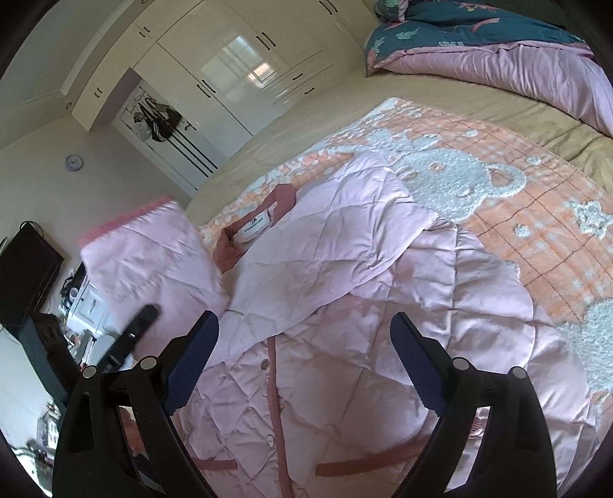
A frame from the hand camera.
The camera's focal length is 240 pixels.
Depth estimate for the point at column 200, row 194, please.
134.9 centimetres, roughly.

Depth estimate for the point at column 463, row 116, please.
33.1 centimetres, roughly.

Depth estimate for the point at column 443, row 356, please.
7.0 centimetres, roughly.

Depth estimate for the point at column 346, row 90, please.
93.5 centimetres, roughly.

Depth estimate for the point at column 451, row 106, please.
37.6 centimetres, roughly.

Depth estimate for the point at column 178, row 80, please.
170.3 centimetres, roughly.

